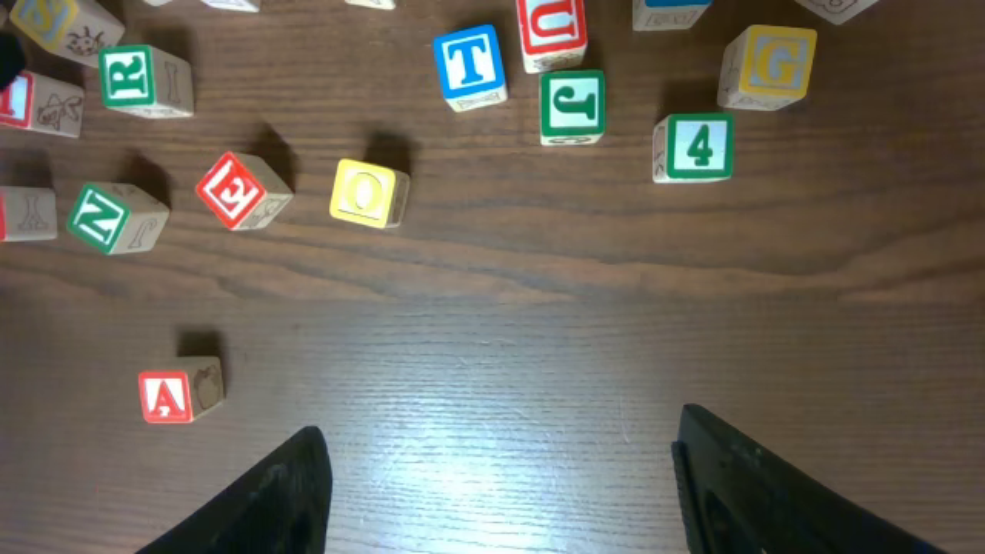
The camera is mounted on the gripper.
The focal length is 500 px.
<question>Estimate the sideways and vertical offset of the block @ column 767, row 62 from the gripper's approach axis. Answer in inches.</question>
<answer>right by 4.9 inches and up by 2.6 inches</answer>
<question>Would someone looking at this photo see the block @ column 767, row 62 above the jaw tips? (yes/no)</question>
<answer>yes</answer>
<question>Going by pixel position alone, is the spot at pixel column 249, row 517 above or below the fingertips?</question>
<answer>below</answer>
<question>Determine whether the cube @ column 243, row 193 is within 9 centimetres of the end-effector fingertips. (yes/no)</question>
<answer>no</answer>
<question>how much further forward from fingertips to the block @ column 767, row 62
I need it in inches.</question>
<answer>approximately 6.8 inches</answer>
